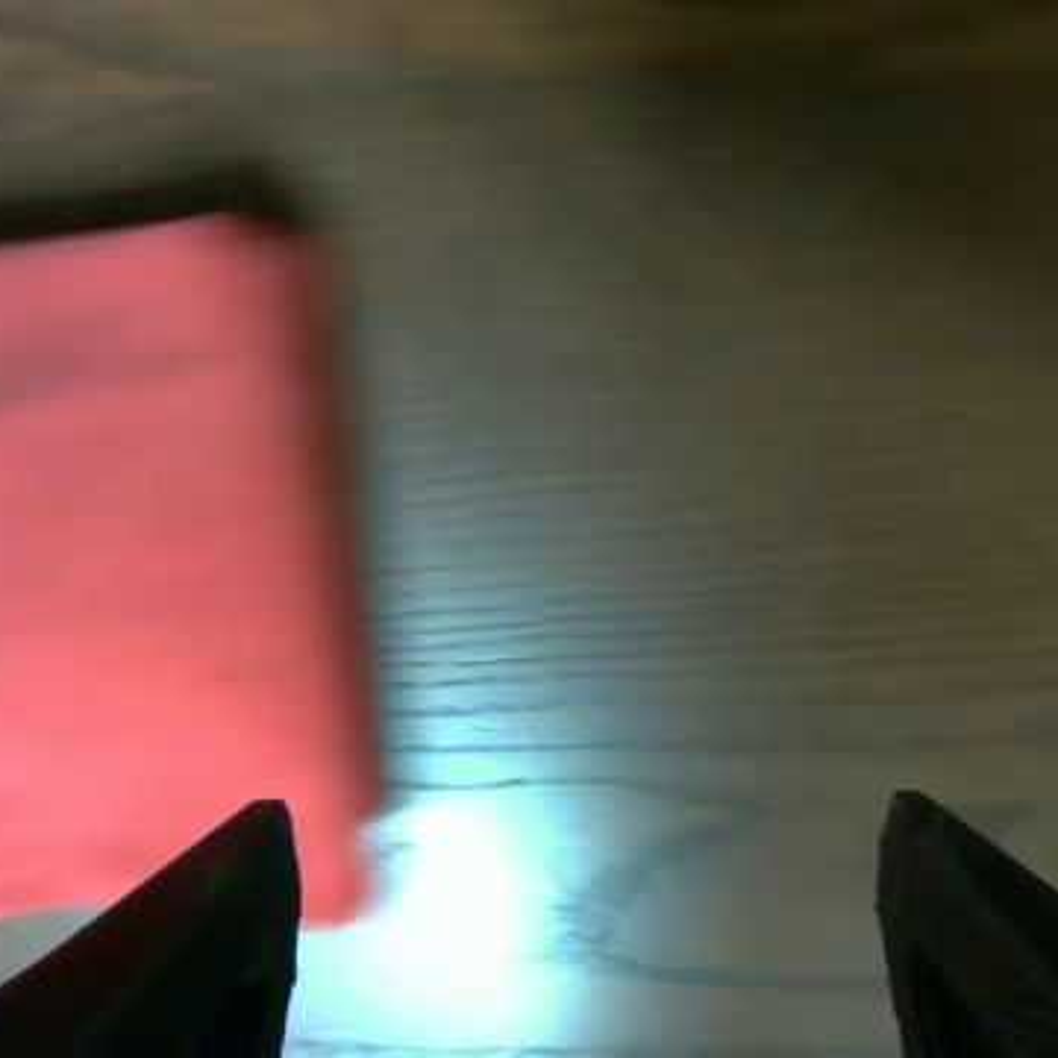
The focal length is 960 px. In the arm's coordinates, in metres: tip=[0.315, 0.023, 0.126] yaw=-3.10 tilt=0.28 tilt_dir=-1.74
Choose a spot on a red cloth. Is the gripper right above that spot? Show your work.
Red cloth: at (7, 621)
Spot straight below the gripper: (551, 581)
Error right in the picture ≈ -0.129 m
Error up in the picture ≈ -0.009 m
Picture right, in the arm's axes = (cos(yaw), sin(yaw)) = (cos(-3.10), sin(-3.10)) = (-0.999, -0.042)
Picture up, in the arm's axes = (-sin(yaw), cos(yaw)) = (0.042, -0.999)
Move = error right × picture right + error up × picture up = -0.129 × (-0.999, -0.042) + (-0.009) × (0.042, -0.999) = (0.128, 0.014) m
New position = tip + move = (0.315, 0.023) + (0.128, 0.014) = (0.443, 0.037) m
Distance to move = √(0.128² + 0.014²) = 0.129 m
Lined up (within 0.02 m)? 0.129 ≥ 0.02, so no
